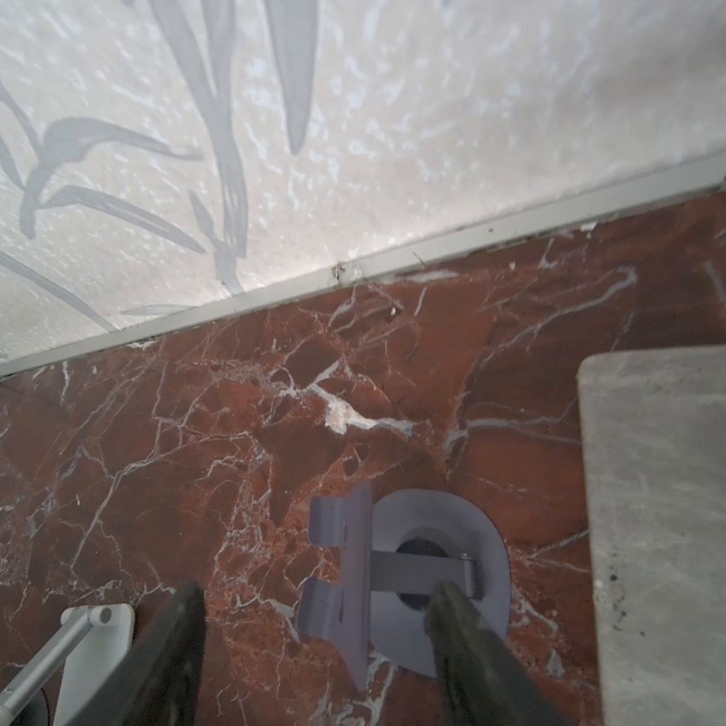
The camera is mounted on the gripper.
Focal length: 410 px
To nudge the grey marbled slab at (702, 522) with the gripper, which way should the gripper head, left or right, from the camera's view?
right
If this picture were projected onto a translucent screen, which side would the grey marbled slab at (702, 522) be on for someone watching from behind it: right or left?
left
